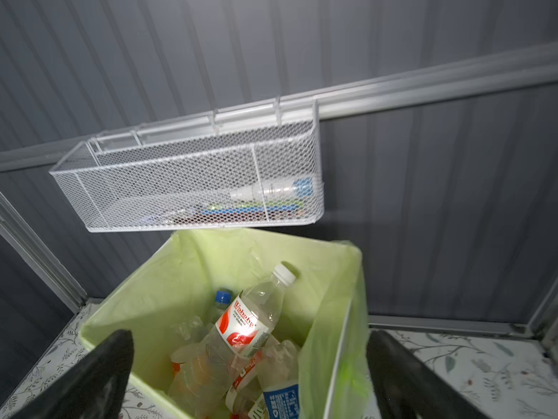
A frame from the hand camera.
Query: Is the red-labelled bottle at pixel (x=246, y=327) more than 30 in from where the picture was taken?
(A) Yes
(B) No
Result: B
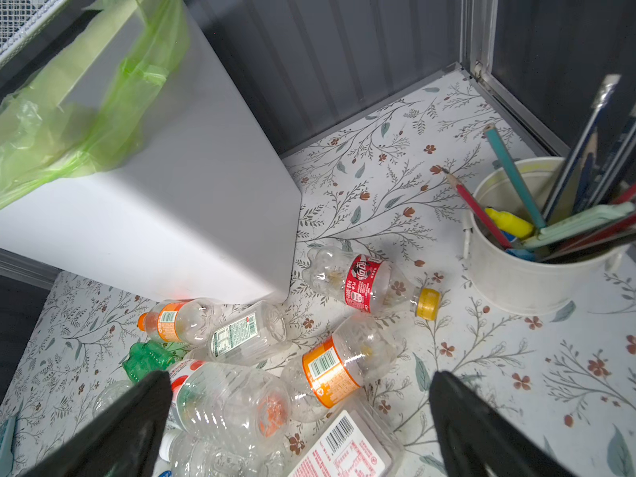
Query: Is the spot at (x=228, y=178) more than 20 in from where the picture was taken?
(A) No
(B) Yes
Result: A
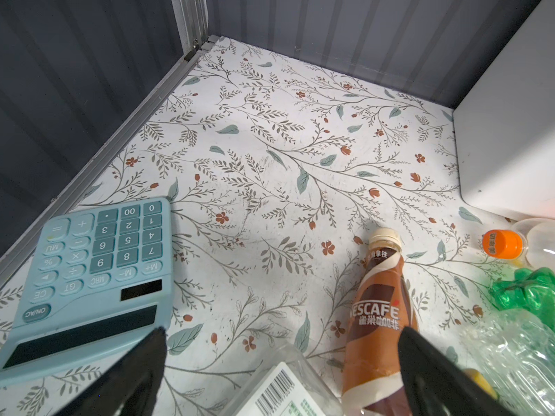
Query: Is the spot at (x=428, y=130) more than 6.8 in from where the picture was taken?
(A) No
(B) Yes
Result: B
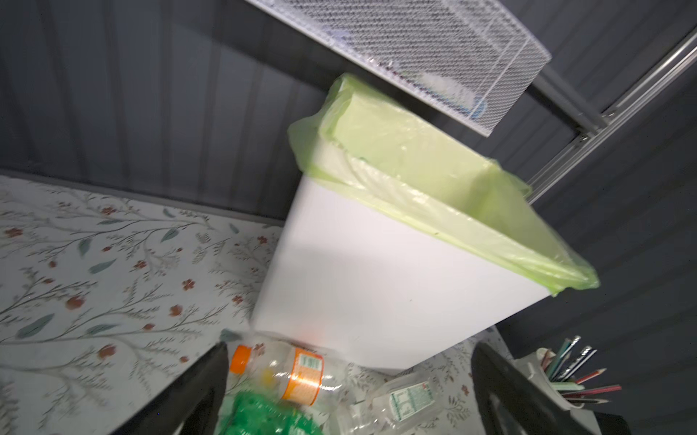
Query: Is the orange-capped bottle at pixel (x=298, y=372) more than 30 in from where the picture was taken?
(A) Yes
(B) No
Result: B
